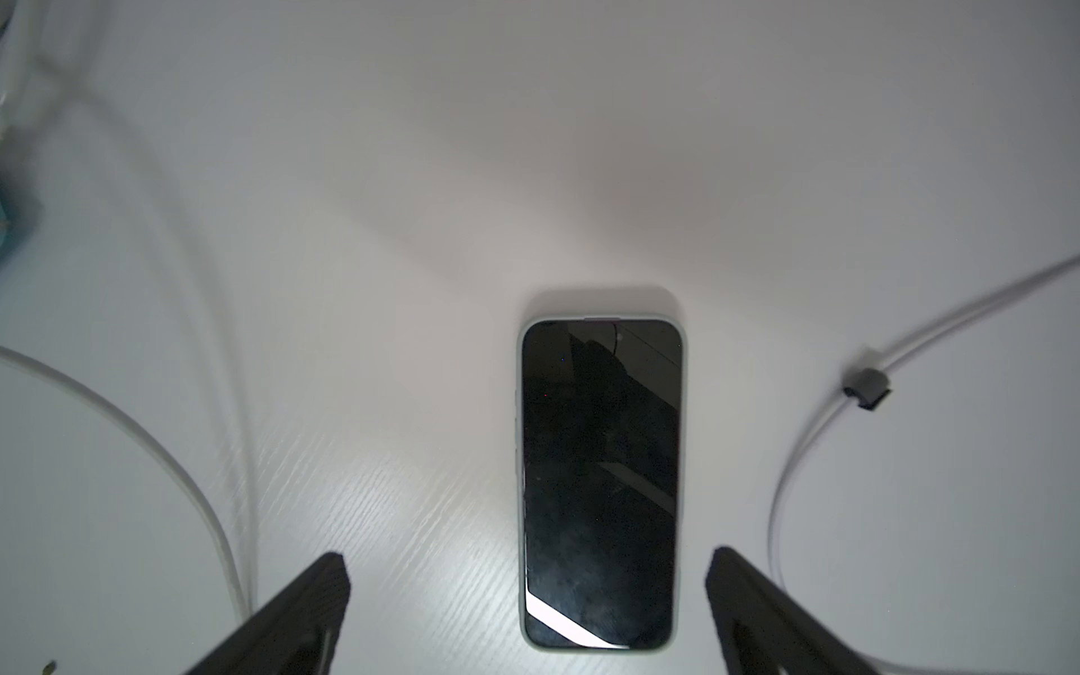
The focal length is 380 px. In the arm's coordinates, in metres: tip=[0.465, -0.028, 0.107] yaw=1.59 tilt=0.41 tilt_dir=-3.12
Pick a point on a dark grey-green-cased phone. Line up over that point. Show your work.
Dark grey-green-cased phone: at (602, 485)
Where the gripper would land: (533, 451)
Error right in the picture ≈ 0.033 m
Error up in the picture ≈ -0.016 m
Picture right, in the arm's axes = (cos(yaw), sin(yaw)) = (cos(1.59), sin(1.59)) = (-0.019, 1.000)
Picture up, in the arm's axes = (-sin(yaw), cos(yaw)) = (-1.000, -0.019)
Move = error right × picture right + error up × picture up = 0.033 × (-0.019, 1.000) + (-0.016) × (-1.000, -0.019) = (0.015, 0.033) m
Target = tip + move = (0.465, -0.028) + (0.015, 0.033) = (0.480, 0.005) m
Length of the move = √(0.015² + 0.033²) = 0.036 m
Lined up before moving (within 0.02 m)? 0.036 ≥ 0.02, so no
